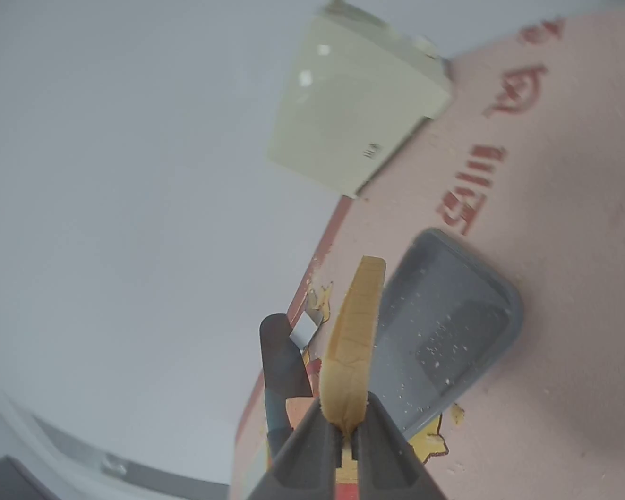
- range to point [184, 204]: 482 mm
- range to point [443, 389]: 106 mm
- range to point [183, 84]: 391 mm
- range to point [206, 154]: 447 mm
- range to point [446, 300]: 128 mm
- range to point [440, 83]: 203 mm
